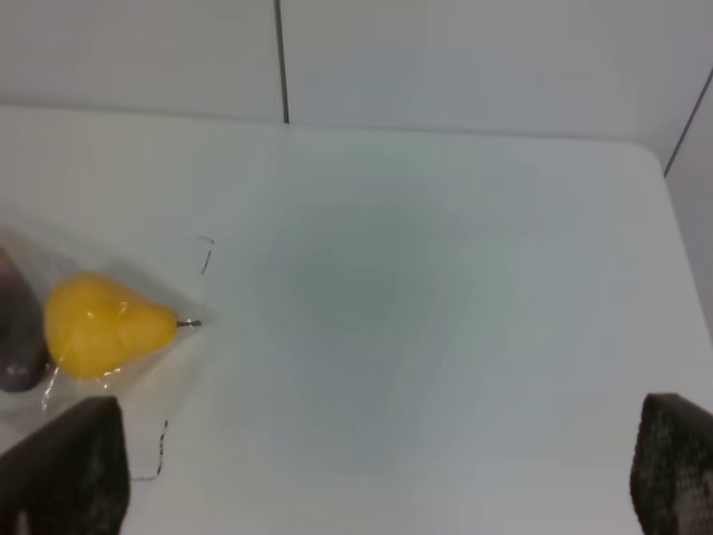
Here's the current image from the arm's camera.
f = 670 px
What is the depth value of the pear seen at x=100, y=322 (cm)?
47.0 cm
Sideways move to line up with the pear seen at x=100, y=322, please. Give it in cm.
left by 18.0 cm
